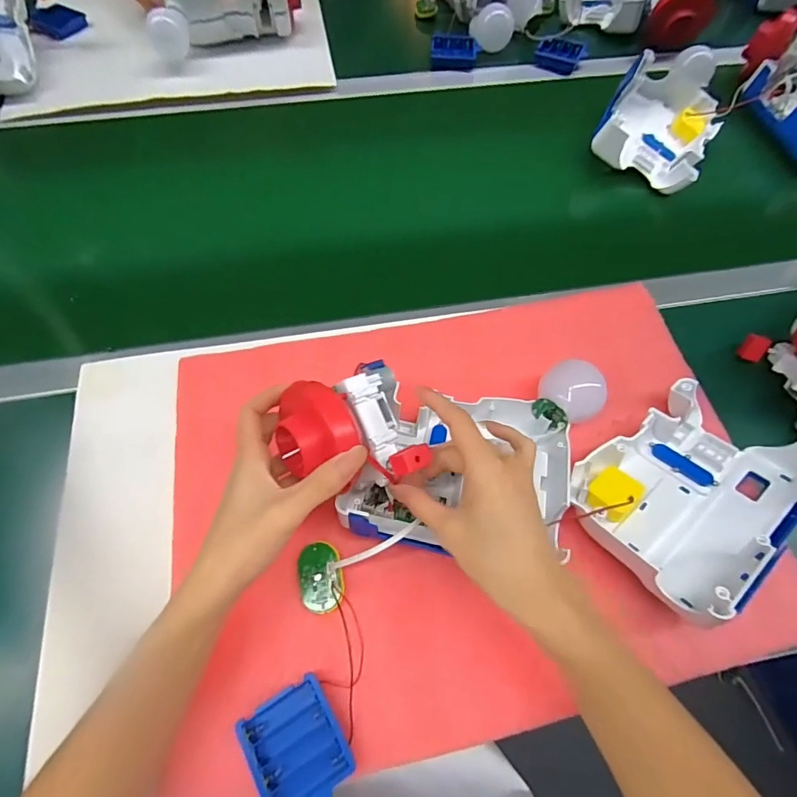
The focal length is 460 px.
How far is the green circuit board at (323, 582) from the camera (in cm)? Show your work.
Edge pixels: (315, 542), (326, 614)
True span ≈ 5.9 cm
Span in pixels = √((326 − 315)² + (614 − 542)²) = 73 px
Depth = focal length × true span / span in pixels = 460 × 5.9 / 73 = 37.2 cm
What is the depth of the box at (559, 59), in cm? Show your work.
Edge pixels: (533, 54), (585, 54)
True span ≈ 8.2 cm
Span in pixels = 585 − 533 = 52 px
Depth = focal length × true span / span in pixels = 460 × 8.2 / 52 = 72.5 cm
